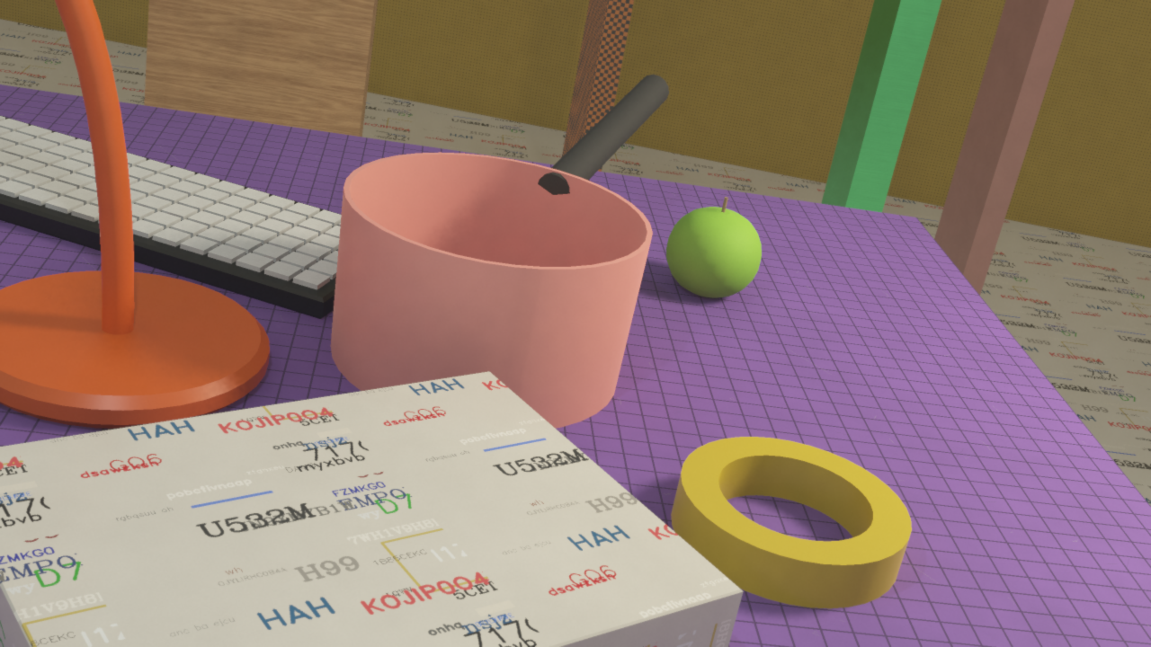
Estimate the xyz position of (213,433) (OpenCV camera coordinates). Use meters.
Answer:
(-0.153, 0.046, 0.587)

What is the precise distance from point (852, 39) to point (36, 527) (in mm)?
3422

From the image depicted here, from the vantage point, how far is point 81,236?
33.25 inches

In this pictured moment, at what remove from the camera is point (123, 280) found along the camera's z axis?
2.306 ft

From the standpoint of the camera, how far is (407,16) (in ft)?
12.44

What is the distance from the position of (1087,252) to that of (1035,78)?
154.7 centimetres

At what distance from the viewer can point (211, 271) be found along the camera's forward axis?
0.82 m

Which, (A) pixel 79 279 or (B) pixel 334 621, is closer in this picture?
(B) pixel 334 621

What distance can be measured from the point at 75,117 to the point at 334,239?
0.996 feet

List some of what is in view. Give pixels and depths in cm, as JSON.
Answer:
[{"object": "pot", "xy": [491, 305], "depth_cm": 69.5}, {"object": "keyboard", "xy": [175, 220], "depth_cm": 86.6}]

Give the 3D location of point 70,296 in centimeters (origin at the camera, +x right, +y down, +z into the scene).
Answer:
(-27.0, -1.5, 74.5)

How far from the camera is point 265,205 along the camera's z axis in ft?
3.00

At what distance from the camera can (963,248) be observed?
96.46 inches

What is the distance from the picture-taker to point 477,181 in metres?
0.84

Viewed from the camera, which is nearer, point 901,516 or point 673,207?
point 901,516

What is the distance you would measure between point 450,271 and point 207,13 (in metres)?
1.78

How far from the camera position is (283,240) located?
86.7cm

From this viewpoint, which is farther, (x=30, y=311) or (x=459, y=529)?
(x=30, y=311)
